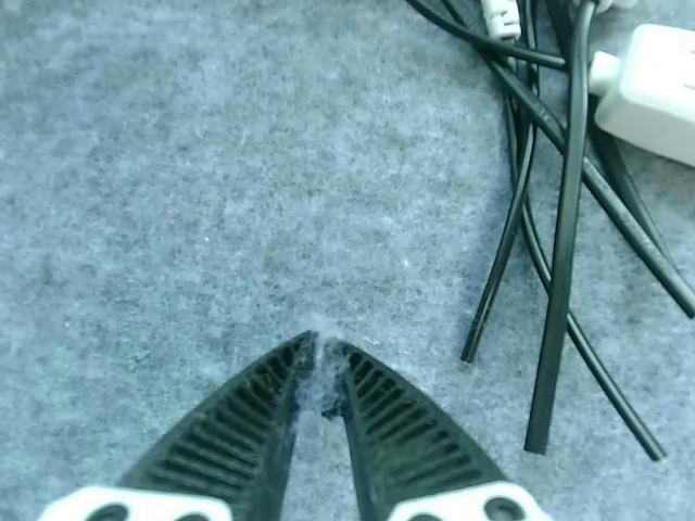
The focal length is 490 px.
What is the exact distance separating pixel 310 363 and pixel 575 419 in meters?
0.08

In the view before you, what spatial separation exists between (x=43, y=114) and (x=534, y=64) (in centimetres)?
15.7

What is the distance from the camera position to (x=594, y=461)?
0.458ft

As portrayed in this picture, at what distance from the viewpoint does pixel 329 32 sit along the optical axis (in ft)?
0.53

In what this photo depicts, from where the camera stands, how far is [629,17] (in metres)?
0.16

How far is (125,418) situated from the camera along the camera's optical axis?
142 millimetres

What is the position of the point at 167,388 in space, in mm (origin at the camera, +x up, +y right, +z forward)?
(-37, -56, 143)

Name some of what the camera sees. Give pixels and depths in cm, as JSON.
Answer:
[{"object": "white socket", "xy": [652, 93], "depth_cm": 13.5}]

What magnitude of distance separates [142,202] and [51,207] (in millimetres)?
28

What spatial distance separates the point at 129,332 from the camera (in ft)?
0.48

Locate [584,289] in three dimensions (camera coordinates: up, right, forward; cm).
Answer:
(-0.9, 6.8, 14.8)

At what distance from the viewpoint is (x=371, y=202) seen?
0.15 metres

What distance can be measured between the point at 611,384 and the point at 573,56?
0.09m

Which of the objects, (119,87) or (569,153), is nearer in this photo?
(569,153)

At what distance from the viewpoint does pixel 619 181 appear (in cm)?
14.8

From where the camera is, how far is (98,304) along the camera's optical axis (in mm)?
147
